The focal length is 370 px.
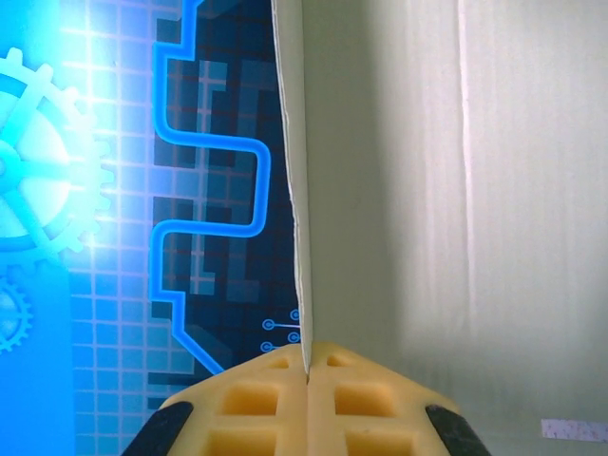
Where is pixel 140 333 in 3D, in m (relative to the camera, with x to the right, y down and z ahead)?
(-0.237, 0.154, 0.531)

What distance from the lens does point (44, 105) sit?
453 millimetres

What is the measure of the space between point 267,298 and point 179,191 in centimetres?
19.3

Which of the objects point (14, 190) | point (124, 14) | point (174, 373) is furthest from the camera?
point (174, 373)

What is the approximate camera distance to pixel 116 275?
0.51 meters

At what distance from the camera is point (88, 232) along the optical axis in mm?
492

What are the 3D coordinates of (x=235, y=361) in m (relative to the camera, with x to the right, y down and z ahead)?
(-0.103, 0.200, 0.551)

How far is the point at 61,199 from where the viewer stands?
48.0cm

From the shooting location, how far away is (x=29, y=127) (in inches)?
18.01

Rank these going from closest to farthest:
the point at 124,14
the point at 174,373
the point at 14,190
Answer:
the point at 124,14 → the point at 14,190 → the point at 174,373

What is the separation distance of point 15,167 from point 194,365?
1.173ft

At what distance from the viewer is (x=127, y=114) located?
463 millimetres

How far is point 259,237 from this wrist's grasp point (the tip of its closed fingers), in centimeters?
42.2

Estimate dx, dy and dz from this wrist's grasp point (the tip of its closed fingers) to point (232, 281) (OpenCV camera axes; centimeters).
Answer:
(-10.2, 4.2, 42.9)

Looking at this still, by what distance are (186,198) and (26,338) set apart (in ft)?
1.02

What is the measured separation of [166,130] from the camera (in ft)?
1.54

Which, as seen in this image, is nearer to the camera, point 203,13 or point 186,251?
point 203,13

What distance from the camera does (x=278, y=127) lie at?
481 millimetres

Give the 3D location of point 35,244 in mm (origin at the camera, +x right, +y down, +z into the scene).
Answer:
(-360, 23, 490)

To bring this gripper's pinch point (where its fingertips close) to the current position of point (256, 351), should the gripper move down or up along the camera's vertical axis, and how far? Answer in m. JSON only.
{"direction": "down", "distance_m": 0.150}

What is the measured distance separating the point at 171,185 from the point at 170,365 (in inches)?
10.52

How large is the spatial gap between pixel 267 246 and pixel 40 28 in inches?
14.90

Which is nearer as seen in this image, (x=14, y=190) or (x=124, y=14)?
(x=124, y=14)

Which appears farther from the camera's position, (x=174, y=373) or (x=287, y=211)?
(x=174, y=373)

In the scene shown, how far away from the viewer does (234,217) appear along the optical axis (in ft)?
1.65

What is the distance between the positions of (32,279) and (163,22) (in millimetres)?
382
